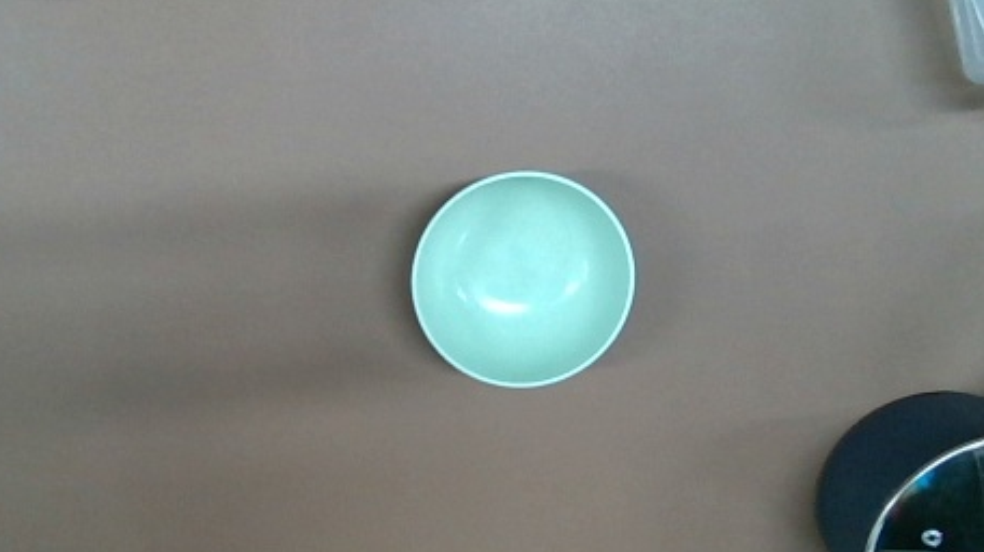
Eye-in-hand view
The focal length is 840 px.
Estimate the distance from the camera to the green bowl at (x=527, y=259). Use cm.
54.2 cm, roughly.

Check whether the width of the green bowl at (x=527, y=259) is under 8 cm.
No

